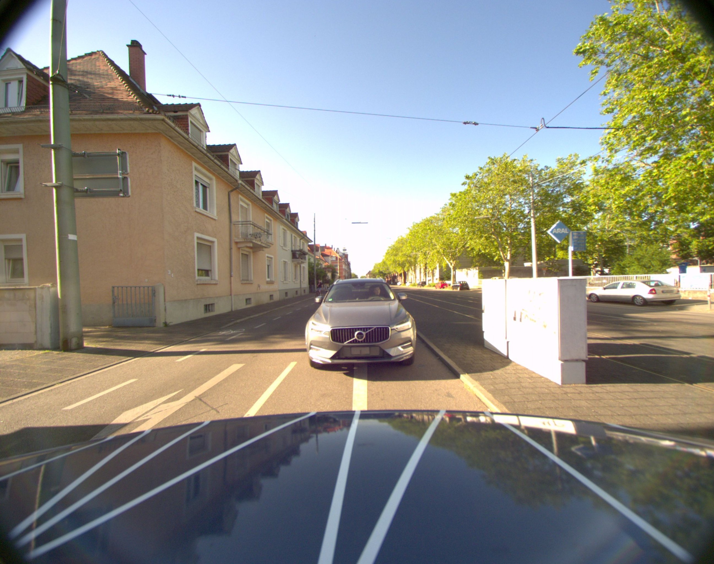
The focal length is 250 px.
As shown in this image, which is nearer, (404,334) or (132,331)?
(404,334)

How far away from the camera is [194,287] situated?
35.8 feet

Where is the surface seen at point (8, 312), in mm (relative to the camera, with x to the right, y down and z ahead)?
(-8088, 636, 5796)

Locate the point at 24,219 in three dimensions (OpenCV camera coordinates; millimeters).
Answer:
(-12225, -2383, 9185)

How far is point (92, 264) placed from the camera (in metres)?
9.17

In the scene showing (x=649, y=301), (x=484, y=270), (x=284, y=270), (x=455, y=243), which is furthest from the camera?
(x=484, y=270)

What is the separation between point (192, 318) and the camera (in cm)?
1074

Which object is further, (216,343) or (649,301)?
(649,301)

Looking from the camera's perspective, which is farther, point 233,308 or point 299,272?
point 299,272

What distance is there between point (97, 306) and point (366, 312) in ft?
35.2

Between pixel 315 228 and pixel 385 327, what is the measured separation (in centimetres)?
3655

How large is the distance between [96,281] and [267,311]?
7217 millimetres

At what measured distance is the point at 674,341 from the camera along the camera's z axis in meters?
5.85

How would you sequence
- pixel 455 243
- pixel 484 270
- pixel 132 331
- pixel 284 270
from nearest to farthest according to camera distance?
pixel 132 331, pixel 284 270, pixel 455 243, pixel 484 270

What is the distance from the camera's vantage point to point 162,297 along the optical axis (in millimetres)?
9271

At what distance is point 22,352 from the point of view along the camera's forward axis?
5800 mm

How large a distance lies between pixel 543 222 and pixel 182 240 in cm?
3155

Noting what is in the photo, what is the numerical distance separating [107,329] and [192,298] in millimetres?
2800

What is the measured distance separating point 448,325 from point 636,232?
51012mm

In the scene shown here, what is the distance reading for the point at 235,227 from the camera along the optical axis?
14.6 m

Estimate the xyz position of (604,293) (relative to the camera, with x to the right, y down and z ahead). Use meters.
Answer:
(15.42, 0.56, 15.72)

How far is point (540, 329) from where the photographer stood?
11.4 feet

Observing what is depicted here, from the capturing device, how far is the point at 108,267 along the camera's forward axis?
9.23m
